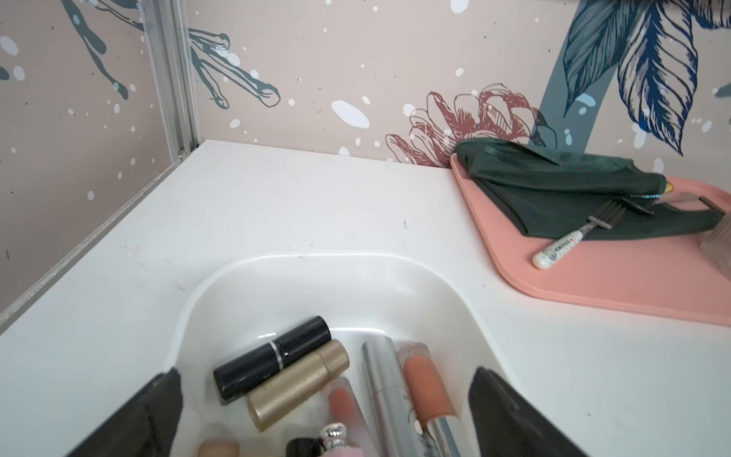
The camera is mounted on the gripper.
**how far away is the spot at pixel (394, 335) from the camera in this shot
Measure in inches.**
9.3 inches.

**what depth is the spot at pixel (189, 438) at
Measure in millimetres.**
151 millimetres.

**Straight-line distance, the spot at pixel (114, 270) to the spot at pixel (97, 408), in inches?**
4.5 inches.

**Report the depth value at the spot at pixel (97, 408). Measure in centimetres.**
17.3 centimetres.

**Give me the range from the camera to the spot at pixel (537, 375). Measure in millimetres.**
246 millimetres.

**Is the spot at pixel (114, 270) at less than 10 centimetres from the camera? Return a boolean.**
False

